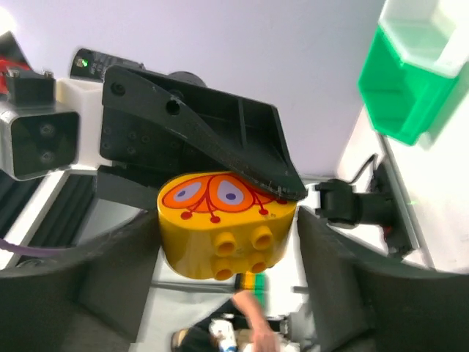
### Estimate the left/right move needed to align the gripper with the yellow lego seen at (x=220, y=235).
left 2 millimetres

